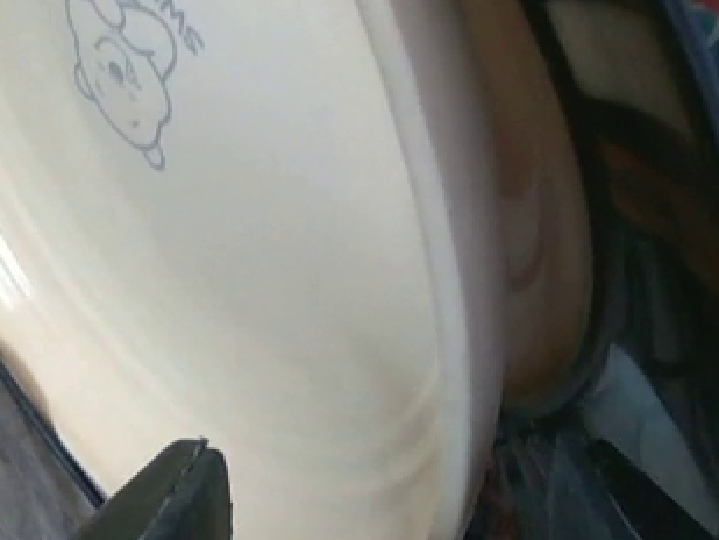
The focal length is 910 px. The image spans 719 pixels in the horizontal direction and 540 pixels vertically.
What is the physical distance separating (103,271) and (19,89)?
1.69 inches

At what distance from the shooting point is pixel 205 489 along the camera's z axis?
0.091 metres

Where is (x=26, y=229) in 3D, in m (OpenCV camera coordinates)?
(-0.077, -0.010, 0.211)

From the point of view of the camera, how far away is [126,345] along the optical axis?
0.201 meters

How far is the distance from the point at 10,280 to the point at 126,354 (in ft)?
0.124

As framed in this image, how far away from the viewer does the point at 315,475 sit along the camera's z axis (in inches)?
6.31

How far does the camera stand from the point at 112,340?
204 millimetres

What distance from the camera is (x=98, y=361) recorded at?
20.6cm

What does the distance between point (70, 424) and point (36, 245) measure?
4.1cm

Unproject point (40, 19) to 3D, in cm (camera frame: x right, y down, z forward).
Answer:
(-6.2, -4.9, 17.3)

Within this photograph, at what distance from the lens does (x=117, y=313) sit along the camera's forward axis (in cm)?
20.1

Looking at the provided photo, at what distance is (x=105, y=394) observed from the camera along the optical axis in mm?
205

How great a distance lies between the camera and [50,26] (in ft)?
0.560

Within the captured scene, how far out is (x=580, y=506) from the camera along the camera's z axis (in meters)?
0.089

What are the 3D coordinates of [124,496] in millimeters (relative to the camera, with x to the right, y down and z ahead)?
(-20, 19, 81)
